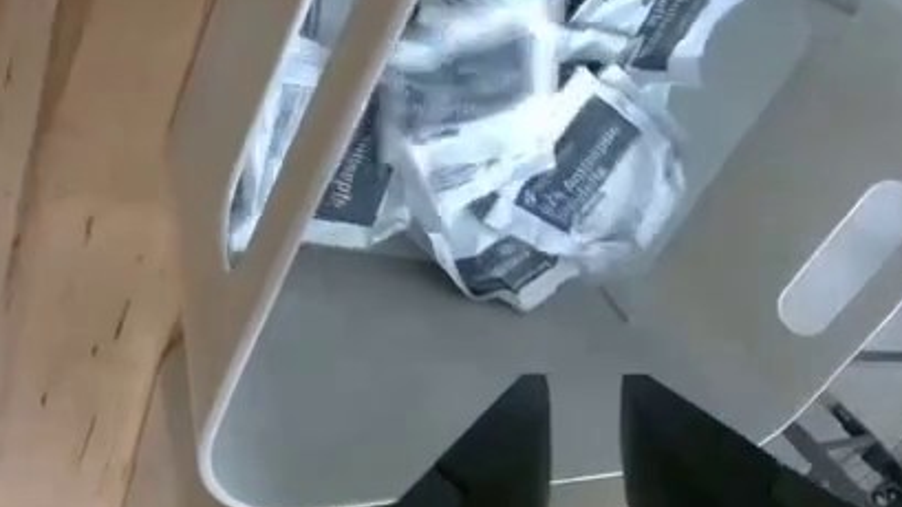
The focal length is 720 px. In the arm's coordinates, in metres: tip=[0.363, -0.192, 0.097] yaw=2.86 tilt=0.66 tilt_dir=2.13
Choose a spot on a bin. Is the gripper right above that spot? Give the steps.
Bin: pixel (248, 457)
Going straight down, the gripper lands at: (368, 116)
Gap right in the image ≈ -0.050 m
Gap up in the image ≈ -0.025 m
Image right, in the arm's axes = (cos(yaw), sin(yaw)) = (cos(2.86), sin(2.86)) = (-0.961, 0.278)
Image up, in the arm's axes = (-sin(yaw), cos(yaw)) = (-0.278, -0.961)
Move = gap right × image right + gap up × image up = -0.050 × (-0.961, 0.278) + (-0.025) × (-0.278, -0.961) = (0.055, 0.010) m
New position = tip + move = (0.363, -0.192) + (0.055, 0.010) = (0.418, -0.182) m
Distance to move = √(0.055² + 0.010²) = 0.056 m
Lined up (within 0.02 m)? 0.056 ≥ 0.02, so no
